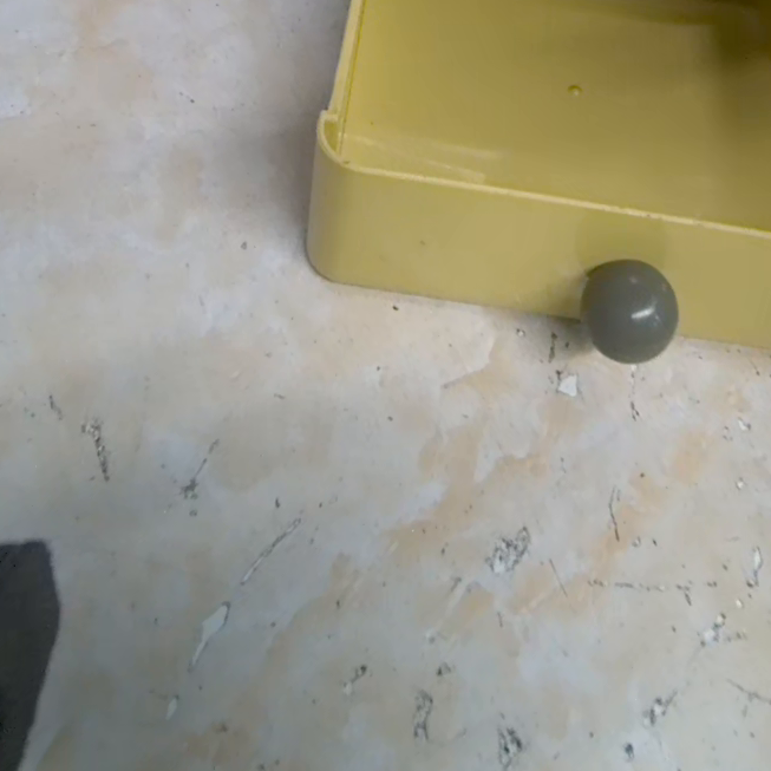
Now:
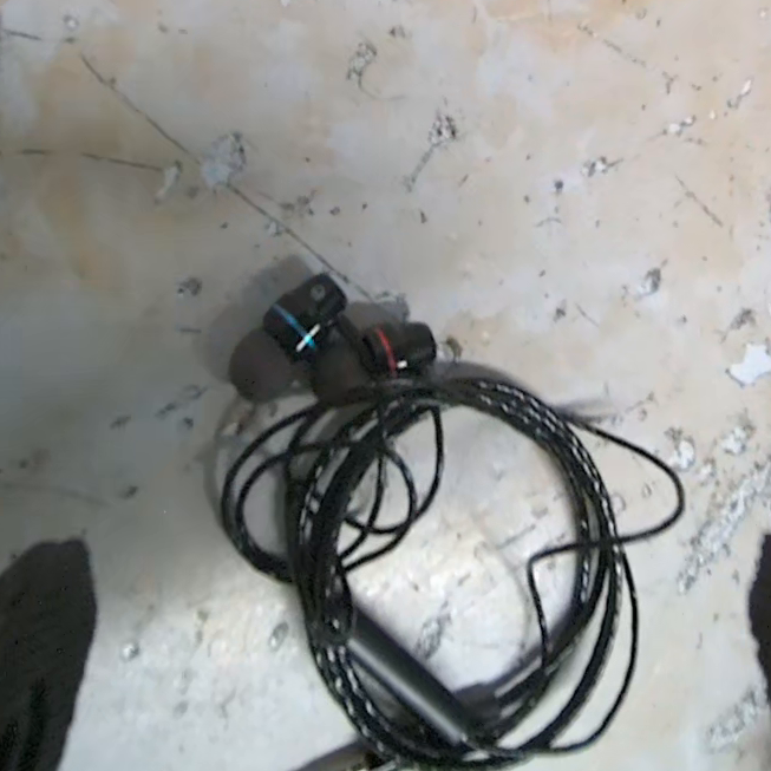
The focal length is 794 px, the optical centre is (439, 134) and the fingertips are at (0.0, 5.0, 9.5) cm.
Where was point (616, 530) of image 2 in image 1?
out of view
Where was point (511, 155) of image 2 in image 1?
[575, 740]
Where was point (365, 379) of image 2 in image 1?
out of view
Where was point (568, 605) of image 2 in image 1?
out of view
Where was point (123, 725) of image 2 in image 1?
out of view
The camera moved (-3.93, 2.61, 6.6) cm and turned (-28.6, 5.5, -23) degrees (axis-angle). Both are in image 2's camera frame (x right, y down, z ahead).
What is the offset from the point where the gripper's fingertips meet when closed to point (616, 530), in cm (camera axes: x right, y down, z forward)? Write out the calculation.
In image 1: out of view, so can't triangulate
Depth ~ 16.9 cm
Right of the camera ~ 3.8 cm
Down from the camera ~ 7.9 cm
From the fingertips = (right, down, depth) - fingertips = (3.8, 7.9, 16.9) - (0.0, 5.0, 9.5) = (3.8, 2.9, 7.4) cm
Would the fingertips close on that exact spot? no
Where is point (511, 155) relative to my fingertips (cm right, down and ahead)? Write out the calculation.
In image 1: (575, 740)
Lens distortion: small, but non-square pixels can throw off triangulation
Depth ~ 17.5 cm
Right of the camera = (x - centre x) * depth / focal length = (511 - 439) * 17.5 / 794 = 1.6 cm
Down from the camera = (y - centre y) * depth / focal length = (155 - 134) * 17.5 / 794 = 0.5 cm
From the fingertips = (right, down, depth) - fingertips = (1.6, 0.5, 17.5) - (0.0, 5.0, 9.5) = (1.6, -4.5, 8.0) cm
Would the fingertips close on that exact spot? no
